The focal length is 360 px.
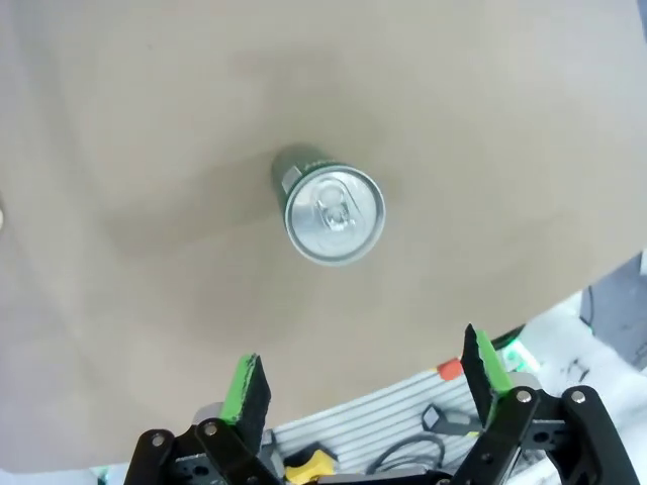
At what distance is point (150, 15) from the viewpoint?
0.721 ft

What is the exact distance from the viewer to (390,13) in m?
0.258

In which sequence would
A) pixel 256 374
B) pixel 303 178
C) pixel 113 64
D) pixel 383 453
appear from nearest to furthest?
pixel 256 374, pixel 303 178, pixel 113 64, pixel 383 453

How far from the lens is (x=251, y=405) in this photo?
11.1 centimetres

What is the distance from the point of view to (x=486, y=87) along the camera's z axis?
0.981 feet

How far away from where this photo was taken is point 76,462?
0.377 meters

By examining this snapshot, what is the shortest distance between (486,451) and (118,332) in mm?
347

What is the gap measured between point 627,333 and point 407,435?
107.23 inches

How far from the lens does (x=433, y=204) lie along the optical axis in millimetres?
335

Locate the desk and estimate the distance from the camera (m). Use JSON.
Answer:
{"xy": [152, 120], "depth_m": 0.255}

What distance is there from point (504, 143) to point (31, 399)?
2.039 feet

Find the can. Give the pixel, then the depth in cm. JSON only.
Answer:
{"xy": [334, 215], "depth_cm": 18.1}

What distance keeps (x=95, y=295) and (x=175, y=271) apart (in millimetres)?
88

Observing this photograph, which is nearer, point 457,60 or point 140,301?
point 457,60

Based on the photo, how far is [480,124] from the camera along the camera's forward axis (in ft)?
1.025

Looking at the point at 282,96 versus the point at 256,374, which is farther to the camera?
the point at 282,96

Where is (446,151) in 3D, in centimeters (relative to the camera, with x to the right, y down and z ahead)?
(10.8, -10.1, 31.7)

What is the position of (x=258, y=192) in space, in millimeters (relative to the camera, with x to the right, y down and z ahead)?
(-59, -56, 297)

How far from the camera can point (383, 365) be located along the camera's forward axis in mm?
402
